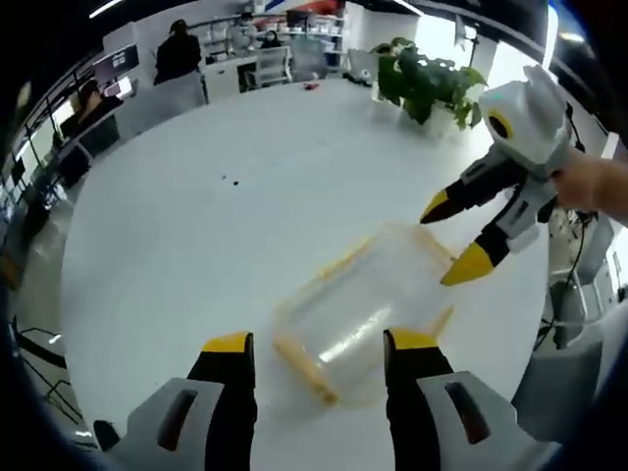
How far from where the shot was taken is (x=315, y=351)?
0.640 ft

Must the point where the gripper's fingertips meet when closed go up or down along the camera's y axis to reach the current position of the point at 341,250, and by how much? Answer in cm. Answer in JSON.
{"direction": "up", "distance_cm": 3.2}

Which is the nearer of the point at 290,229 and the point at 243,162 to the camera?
the point at 290,229

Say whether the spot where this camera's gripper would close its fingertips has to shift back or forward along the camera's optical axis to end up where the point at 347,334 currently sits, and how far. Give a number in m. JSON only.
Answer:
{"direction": "forward", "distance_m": 0.084}

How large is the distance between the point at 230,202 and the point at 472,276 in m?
0.329

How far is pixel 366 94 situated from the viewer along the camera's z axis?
73.9cm

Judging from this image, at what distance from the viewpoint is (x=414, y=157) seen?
1.427ft

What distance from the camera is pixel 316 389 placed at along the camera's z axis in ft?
0.560

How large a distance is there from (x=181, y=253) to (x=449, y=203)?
344mm

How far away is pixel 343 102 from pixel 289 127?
300mm

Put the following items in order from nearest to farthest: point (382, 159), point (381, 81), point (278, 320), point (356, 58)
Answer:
point (278, 320)
point (382, 159)
point (381, 81)
point (356, 58)

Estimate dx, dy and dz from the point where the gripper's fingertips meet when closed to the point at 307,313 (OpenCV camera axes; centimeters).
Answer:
(-1.0, 3.5, 9.5)

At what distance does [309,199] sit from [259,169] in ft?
0.404

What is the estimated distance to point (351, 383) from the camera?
0.176 meters

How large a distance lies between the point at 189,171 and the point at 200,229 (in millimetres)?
173

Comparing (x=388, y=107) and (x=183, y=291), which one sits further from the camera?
(x=388, y=107)

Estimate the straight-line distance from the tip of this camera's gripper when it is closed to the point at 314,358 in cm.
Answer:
10.1

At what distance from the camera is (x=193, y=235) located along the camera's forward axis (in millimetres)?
267

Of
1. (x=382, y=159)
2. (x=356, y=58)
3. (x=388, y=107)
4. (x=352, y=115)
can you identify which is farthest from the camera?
(x=356, y=58)

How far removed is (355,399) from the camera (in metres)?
0.165

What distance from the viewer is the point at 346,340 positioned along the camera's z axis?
20.3 centimetres

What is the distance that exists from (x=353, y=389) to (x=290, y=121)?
58.2 cm

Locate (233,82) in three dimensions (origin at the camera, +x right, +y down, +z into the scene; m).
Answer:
(-1.085, -1.928, 1.928)

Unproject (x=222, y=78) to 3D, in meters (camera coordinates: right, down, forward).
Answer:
(-1.193, -1.943, 1.799)

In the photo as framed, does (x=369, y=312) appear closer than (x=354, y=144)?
Yes

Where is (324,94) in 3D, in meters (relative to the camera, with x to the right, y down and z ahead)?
(0.019, -0.555, 0.682)

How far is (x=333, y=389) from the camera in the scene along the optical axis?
6.75 inches
